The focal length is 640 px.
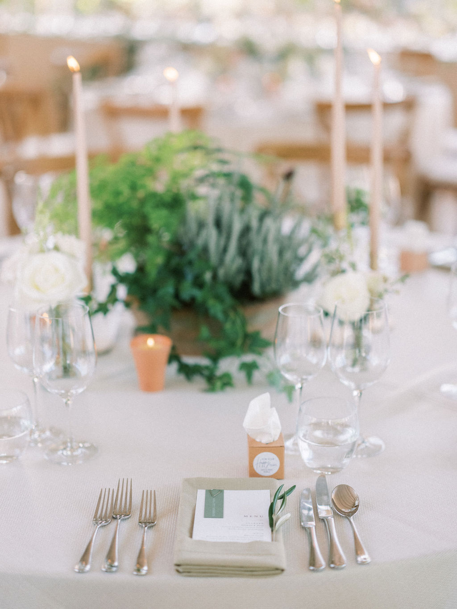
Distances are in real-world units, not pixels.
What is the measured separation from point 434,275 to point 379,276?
0.72 metres

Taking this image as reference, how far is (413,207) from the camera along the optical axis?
4.66 metres

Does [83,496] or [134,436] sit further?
[134,436]

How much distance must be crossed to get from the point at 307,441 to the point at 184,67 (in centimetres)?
488

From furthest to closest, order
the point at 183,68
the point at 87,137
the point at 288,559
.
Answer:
the point at 183,68, the point at 87,137, the point at 288,559

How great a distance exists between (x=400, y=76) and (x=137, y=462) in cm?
477

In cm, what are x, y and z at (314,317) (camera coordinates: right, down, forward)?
(14, 2, 102)

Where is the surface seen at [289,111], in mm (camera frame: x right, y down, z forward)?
(379, -1191, 3969)

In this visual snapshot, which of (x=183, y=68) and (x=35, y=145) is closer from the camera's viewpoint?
(x=35, y=145)

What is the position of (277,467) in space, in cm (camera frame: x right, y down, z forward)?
(7, 23, 92)

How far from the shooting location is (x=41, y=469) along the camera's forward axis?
3.16 ft

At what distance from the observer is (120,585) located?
2.39 feet

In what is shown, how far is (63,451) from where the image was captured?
101 cm

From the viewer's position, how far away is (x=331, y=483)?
92 centimetres

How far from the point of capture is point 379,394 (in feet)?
3.97

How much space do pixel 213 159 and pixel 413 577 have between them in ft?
3.30

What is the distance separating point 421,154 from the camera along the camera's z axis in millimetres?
4398

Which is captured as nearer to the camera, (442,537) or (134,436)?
(442,537)

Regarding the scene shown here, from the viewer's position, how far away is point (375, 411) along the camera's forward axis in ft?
3.76

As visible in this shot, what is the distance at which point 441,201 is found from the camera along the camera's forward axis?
17.6 feet

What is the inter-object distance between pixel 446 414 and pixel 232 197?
1.98 feet

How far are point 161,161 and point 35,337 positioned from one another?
0.59 meters

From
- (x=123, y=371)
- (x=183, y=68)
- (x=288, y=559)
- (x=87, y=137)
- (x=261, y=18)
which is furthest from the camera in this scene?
(x=261, y=18)
